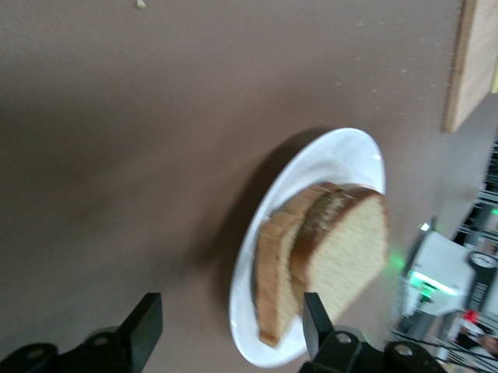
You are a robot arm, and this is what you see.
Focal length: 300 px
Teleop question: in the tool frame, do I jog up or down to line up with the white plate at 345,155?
It's up in the gripper's frame.
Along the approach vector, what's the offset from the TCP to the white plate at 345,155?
Looks like 11.3cm.
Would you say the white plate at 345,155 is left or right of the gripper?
I'd say right.
